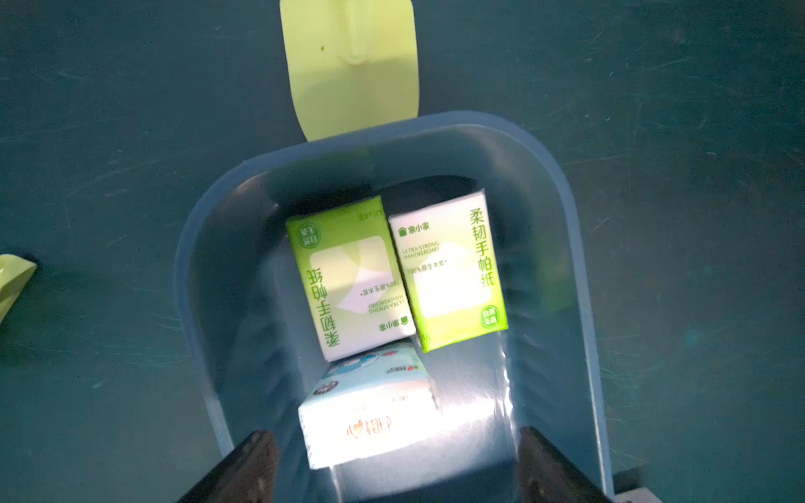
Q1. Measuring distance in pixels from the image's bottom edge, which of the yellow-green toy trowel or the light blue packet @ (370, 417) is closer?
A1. The light blue packet

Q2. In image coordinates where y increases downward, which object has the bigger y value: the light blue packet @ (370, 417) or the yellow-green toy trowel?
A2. The light blue packet

